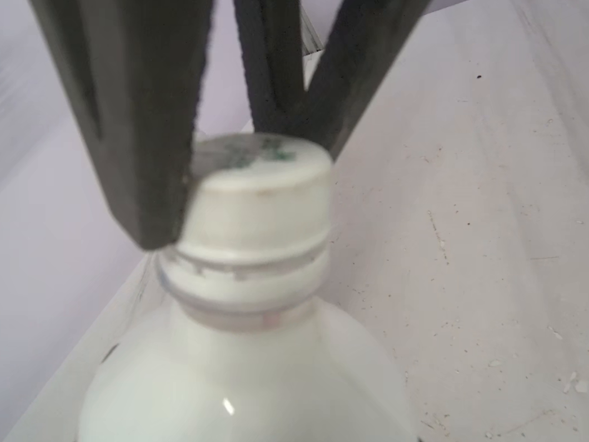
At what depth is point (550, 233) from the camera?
255 millimetres

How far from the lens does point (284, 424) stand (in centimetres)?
6.2

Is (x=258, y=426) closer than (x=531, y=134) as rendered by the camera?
Yes

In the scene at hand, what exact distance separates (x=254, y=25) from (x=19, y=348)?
55.4 centimetres

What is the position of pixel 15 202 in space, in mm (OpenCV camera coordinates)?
(-357, -22, 440)

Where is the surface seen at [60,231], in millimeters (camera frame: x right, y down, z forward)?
(-322, 13, 478)

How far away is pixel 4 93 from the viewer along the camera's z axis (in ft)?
1.40

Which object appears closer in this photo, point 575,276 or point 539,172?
point 575,276

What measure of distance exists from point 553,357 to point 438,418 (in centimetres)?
6.5

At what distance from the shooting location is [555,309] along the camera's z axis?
0.22 metres

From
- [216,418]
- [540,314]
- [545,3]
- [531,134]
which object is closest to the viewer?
[216,418]

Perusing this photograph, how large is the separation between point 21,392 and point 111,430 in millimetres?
543

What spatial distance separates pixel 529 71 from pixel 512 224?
168 mm

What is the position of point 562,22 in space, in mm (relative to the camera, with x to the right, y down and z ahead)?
(245, -172, 386)

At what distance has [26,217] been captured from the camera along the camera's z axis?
1.475 ft

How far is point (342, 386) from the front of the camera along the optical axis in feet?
0.23

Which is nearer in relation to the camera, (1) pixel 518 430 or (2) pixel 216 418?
(2) pixel 216 418

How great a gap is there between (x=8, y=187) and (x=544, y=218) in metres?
0.55

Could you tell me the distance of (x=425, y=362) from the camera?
23.9 cm

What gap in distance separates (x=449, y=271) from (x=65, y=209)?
1.547ft

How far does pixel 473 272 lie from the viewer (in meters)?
0.26

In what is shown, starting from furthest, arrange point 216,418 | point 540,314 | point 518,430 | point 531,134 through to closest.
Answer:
point 531,134 → point 540,314 → point 518,430 → point 216,418

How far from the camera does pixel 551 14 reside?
15.76 inches
